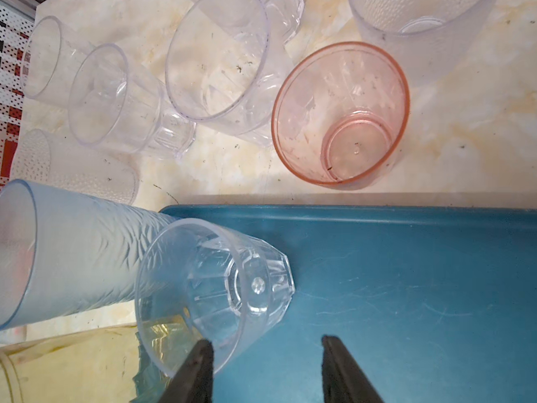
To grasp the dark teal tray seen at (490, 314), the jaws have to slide right.
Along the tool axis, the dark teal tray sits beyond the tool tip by 6.1cm.
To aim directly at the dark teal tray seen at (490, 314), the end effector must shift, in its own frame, down.
